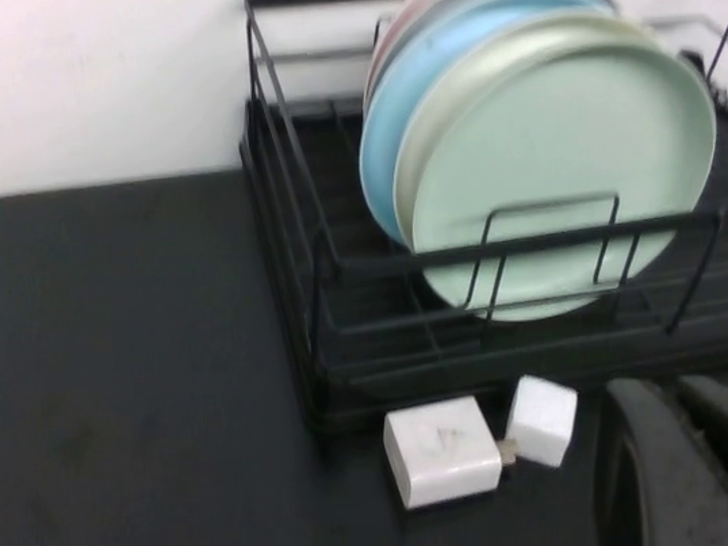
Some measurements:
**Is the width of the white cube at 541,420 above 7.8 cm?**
No.

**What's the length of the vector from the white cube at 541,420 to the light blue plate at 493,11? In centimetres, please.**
24.6 cm.

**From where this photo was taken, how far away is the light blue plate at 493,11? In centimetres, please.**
49.7 cm.

